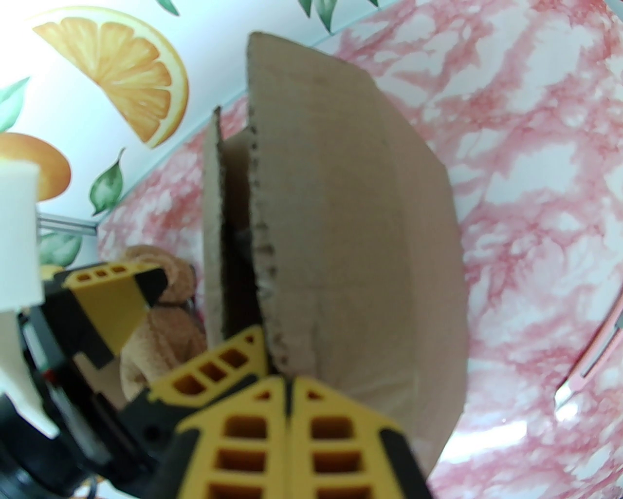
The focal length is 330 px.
The estimated distance from the surface at <138, 216> to the surface at <449, 458> is 63.7 cm.
The actual distance between the surface at <479, 364> and the surface at <529, 67> is close to 29.8 cm.
Comparing how far the surface at <138, 216> and the surface at <141, 378> are from the camera, the nearer is the surface at <141, 378>.
